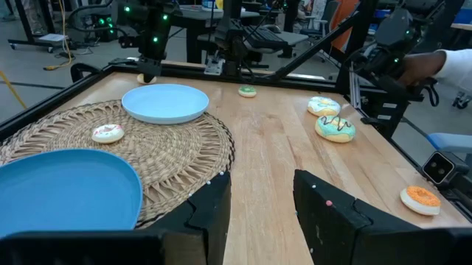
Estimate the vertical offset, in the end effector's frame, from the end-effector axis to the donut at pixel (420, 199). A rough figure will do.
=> Down by 15 centimeters.
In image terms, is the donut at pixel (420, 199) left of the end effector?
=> No.
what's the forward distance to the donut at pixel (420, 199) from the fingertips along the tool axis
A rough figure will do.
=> ~19 centimeters.
